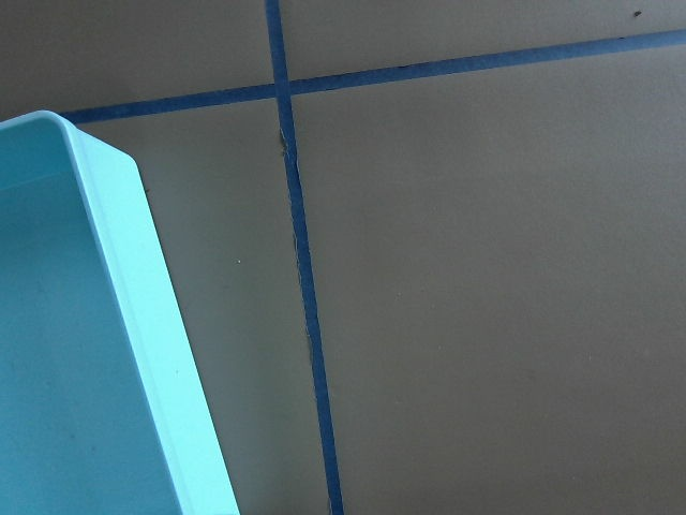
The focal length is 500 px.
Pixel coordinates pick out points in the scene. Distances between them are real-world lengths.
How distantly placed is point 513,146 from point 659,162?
0.108m

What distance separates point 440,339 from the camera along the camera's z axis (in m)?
0.378

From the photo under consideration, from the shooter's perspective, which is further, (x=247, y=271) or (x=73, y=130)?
(x=247, y=271)

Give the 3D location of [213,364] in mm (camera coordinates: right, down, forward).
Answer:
(-101, 84, 382)

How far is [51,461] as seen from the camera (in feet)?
1.274

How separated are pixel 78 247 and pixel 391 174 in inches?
9.50

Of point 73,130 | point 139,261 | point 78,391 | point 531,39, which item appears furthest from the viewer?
point 78,391

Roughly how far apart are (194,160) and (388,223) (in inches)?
5.99

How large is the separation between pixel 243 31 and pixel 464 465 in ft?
1.205

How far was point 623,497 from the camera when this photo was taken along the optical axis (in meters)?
0.386

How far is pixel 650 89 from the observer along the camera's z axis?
0.360 metres

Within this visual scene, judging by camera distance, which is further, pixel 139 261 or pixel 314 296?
pixel 314 296

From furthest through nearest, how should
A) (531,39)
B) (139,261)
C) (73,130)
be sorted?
(531,39) > (139,261) > (73,130)

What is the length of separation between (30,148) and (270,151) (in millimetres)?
153

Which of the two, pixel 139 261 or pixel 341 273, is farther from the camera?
pixel 341 273

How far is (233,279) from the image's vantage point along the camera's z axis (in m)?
0.377

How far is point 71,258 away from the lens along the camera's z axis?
37.4cm

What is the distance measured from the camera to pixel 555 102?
0.362 m

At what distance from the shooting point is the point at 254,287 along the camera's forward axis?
1.237ft

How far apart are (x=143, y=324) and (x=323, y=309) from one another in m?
0.132

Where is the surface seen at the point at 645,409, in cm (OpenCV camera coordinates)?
(23.2, 11.8, 38.0)

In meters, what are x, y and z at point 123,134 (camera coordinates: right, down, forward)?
(-0.164, -0.090, 0.369)

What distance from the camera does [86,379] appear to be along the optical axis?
0.382 m
